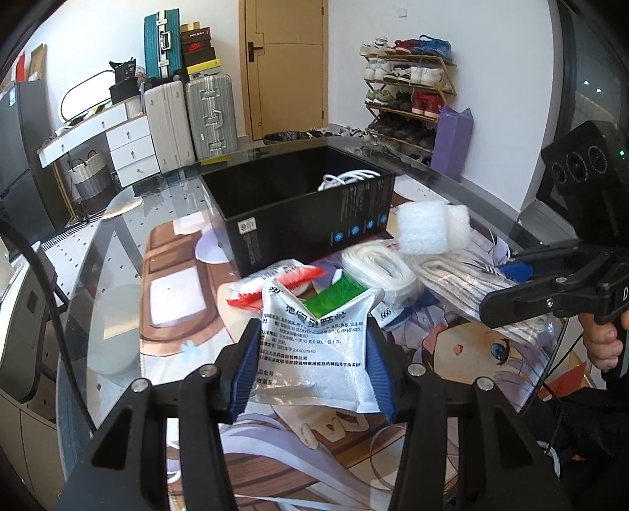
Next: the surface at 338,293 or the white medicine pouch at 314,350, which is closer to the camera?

white medicine pouch at 314,350

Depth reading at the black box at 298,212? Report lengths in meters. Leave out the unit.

0.189

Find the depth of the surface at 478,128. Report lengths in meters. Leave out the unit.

1.096

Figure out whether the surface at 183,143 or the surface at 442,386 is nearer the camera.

surface at 442,386

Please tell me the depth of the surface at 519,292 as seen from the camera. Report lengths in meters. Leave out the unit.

0.086

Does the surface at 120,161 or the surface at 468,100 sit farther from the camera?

surface at 120,161

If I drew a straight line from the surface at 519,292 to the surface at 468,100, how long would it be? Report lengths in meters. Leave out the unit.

1.673

